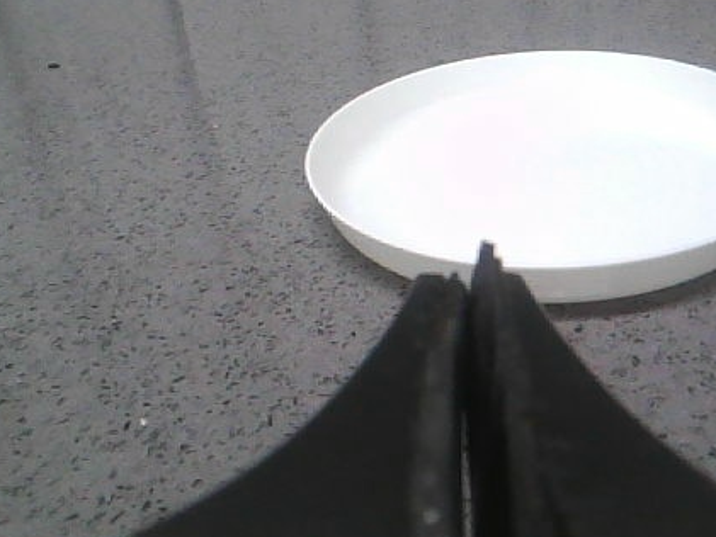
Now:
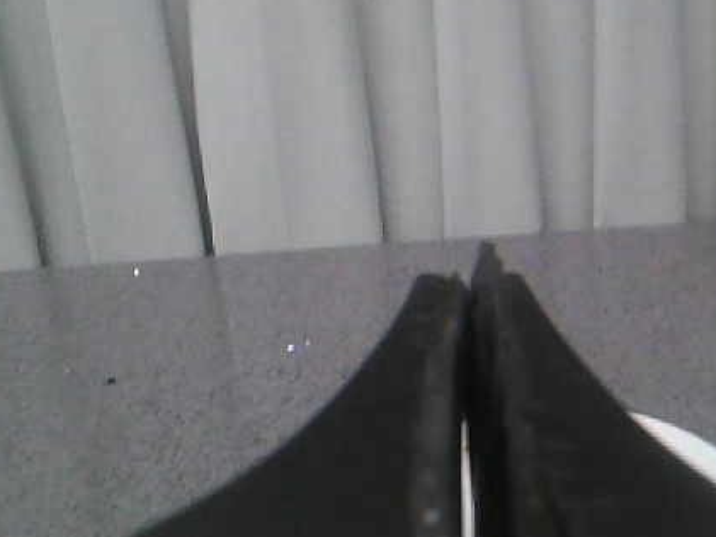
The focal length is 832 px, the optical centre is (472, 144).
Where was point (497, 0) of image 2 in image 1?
out of view
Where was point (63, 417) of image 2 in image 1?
[0, 95]
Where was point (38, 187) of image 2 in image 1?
out of view
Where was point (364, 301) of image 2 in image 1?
[335, 8]
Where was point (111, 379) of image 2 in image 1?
[55, 68]
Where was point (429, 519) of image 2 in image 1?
on the gripper
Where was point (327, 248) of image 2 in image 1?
out of view
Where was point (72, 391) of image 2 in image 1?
[11, 77]
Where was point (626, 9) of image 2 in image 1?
out of view
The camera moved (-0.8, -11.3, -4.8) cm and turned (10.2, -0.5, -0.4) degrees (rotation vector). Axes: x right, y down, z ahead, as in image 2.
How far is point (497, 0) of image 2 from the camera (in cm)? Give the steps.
In image 1: out of view, so can't triangulate
Estimated depth: about 70.7 cm
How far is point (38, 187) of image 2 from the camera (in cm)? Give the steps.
In image 1: out of view, so can't triangulate
Estimated depth: about 75.2 cm
